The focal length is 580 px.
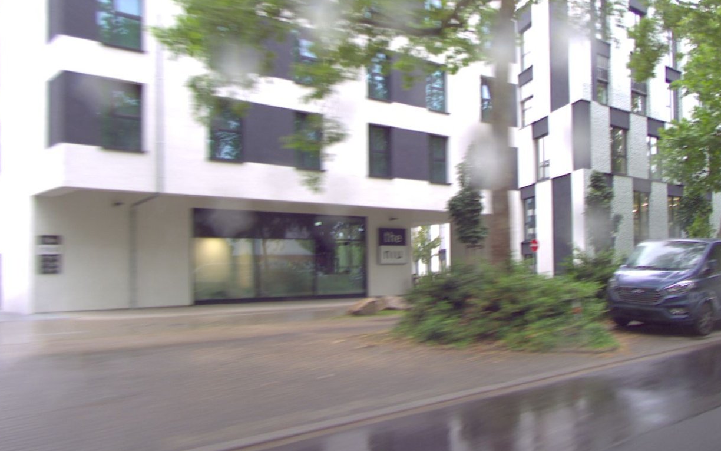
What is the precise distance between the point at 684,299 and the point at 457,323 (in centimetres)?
466

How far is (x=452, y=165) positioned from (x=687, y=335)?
51.0 feet

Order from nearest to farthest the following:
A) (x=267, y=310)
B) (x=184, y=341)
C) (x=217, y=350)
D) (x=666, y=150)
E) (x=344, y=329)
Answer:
(x=217, y=350) → (x=184, y=341) → (x=344, y=329) → (x=267, y=310) → (x=666, y=150)

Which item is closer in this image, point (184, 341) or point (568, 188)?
point (184, 341)

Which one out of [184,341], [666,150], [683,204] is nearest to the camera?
[184,341]

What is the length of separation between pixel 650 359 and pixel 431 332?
11.9 ft

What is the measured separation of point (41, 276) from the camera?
19.4m

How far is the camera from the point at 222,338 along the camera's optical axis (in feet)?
37.3

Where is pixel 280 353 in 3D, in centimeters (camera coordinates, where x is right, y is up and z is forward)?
(-128, -197, 933)

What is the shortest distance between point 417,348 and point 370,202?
45.7 ft

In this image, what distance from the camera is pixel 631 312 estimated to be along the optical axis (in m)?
11.8

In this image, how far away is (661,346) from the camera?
379 inches

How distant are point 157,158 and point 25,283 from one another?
6133 mm

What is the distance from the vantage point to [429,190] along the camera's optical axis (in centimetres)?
2502

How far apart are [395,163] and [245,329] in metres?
12.7

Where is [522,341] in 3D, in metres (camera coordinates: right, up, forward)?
(2.74, -1.87, 9.65)

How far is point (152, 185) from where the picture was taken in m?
18.7

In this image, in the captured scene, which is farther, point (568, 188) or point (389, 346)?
point (568, 188)

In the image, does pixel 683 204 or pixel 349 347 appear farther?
pixel 683 204

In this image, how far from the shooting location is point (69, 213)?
65.6 ft

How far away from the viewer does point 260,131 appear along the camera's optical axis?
20842mm

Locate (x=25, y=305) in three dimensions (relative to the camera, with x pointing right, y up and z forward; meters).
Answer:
(-10.97, -2.55, 19.67)

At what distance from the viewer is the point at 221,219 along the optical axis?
23.0 m
